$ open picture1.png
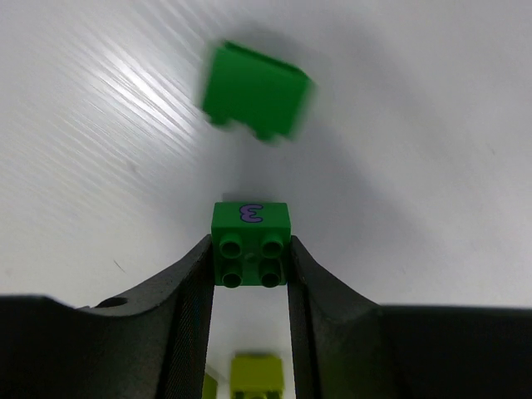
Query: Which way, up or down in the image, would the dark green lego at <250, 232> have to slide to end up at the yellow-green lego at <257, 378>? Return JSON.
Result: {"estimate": "down"}
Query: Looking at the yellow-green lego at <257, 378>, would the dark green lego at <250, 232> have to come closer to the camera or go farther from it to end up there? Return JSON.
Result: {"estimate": "farther"}
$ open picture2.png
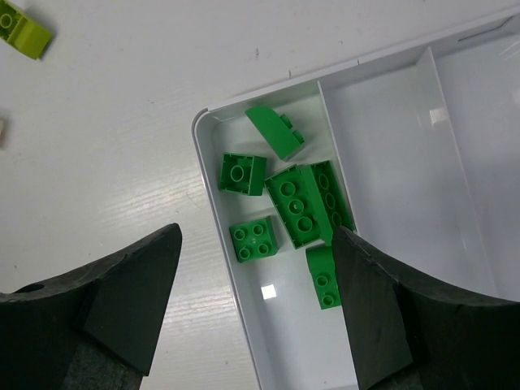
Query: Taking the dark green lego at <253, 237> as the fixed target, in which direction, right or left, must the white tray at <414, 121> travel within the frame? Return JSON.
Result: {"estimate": "left"}
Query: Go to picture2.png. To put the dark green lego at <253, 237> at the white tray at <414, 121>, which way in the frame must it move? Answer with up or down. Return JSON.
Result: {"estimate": "up"}
